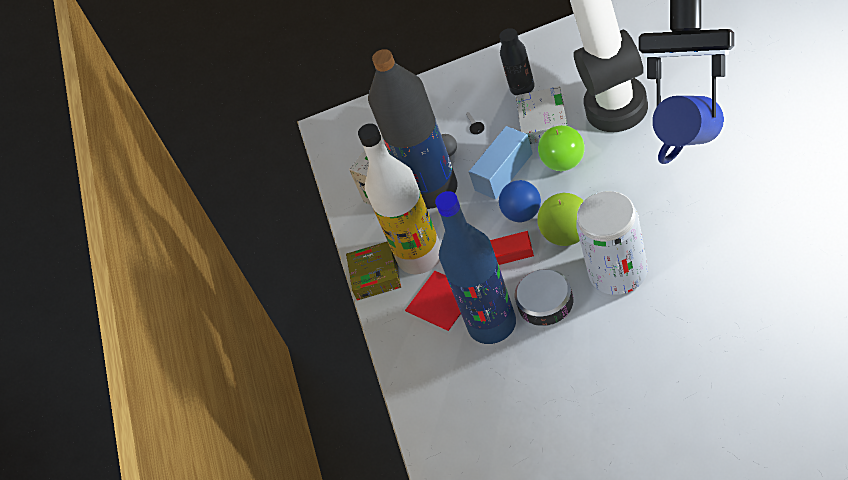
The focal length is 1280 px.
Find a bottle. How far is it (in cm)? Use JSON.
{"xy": [474, 275], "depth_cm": 178.4}
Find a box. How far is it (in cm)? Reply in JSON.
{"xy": [540, 112], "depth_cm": 213.6}
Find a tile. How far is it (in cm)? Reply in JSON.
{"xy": [435, 302], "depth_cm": 198.7}
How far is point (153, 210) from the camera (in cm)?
198.1
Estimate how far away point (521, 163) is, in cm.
210.6
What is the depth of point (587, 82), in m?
2.05
